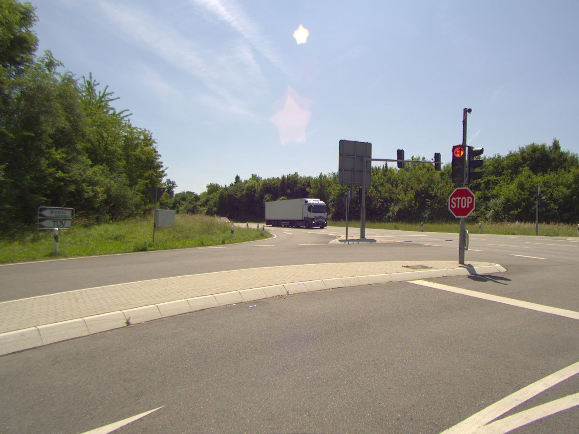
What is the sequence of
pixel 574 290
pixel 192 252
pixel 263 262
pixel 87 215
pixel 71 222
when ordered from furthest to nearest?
pixel 87 215, pixel 71 222, pixel 192 252, pixel 263 262, pixel 574 290

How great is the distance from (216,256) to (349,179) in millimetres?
14483

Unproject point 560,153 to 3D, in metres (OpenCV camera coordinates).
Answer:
(39.61, -8.93, 50.85)

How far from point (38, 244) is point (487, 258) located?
17493 mm

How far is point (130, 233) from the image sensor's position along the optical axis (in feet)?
60.7

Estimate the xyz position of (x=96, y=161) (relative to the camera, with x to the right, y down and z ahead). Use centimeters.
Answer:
(-1236, -341, 2332)

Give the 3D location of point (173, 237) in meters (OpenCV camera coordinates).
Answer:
(-6.51, 1.12, 20.32)

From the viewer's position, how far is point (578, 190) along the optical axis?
43.1 metres

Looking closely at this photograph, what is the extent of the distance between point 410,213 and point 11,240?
169ft

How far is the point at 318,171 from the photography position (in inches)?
2802

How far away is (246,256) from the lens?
12.9 metres

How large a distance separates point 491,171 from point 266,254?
171 feet

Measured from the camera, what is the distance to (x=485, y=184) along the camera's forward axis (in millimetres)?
53933

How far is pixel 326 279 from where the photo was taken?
785cm

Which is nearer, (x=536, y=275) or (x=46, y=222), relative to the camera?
(x=536, y=275)

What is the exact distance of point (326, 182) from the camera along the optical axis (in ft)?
251

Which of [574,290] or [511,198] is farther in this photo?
[511,198]

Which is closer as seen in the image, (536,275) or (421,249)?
(536,275)

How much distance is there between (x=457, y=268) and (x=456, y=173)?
169 ft

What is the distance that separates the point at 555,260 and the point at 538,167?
159 feet

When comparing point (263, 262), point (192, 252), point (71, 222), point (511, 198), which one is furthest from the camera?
point (511, 198)

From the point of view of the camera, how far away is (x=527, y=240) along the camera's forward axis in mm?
21159

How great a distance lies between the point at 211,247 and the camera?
16268 mm
